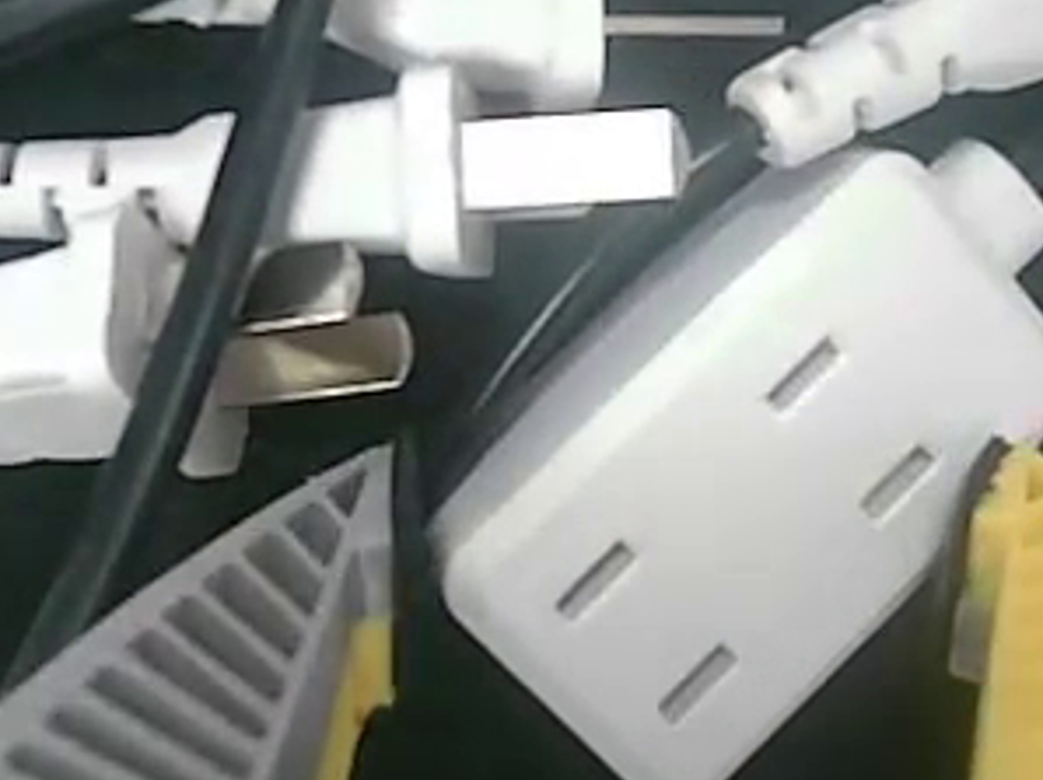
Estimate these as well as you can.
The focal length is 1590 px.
I need the length of the white outlet socket @ column 743, row 501. Answer in a sentence.
Tip to tip, the white outlet socket @ column 743, row 501 measures about 2.1 inches.
Hey, how wide's the white outlet socket @ column 743, row 501? Answer in a sentence.
The span of the white outlet socket @ column 743, row 501 from edge to edge is 1.2 inches.
Compute the depth of the white outlet socket @ column 743, row 501 in camera coordinates. Answer in a sentence.
The white outlet socket @ column 743, row 501 sits 4.5 inches from the camera.
